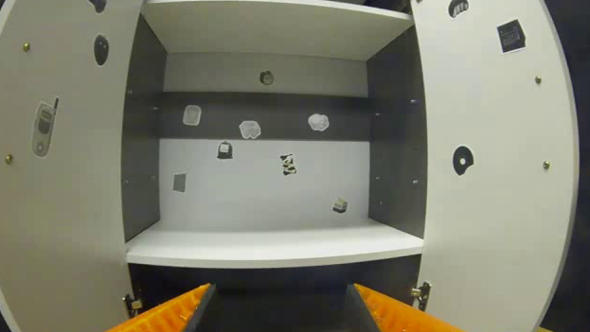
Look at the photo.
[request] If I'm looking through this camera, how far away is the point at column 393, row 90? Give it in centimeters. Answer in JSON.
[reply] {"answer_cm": 58.2}
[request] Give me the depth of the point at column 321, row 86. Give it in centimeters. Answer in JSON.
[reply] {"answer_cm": 69.1}
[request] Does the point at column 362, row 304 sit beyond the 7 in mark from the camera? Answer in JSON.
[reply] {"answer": false}
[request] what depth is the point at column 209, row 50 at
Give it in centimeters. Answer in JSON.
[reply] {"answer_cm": 63.0}
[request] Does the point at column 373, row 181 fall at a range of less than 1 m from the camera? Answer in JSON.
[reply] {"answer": true}
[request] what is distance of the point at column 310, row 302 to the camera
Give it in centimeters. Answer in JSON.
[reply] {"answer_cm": 60.8}
